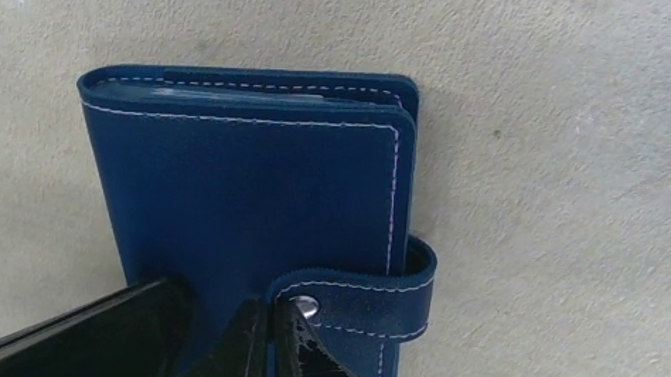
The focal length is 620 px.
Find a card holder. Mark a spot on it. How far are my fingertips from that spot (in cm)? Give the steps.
Where the fingertips would meet: at (272, 320), depth ≈ 14.8 cm
Card holder: at (254, 159), depth ≈ 13.5 cm
Ahead = object depth − fingertip depth = 13.5 − 14.8 = -1.3 cm
Right of the fingertips ≈ -0.4 cm
Down from the fingertips ≈ -3.7 cm
Distance = √(ahead² + right² + down²) = √((-1.3)² + (-0.4)² + (-3.7)²) = 3.9 cm
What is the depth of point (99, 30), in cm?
14.2
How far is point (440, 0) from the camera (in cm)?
12.2
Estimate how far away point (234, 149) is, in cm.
13.5
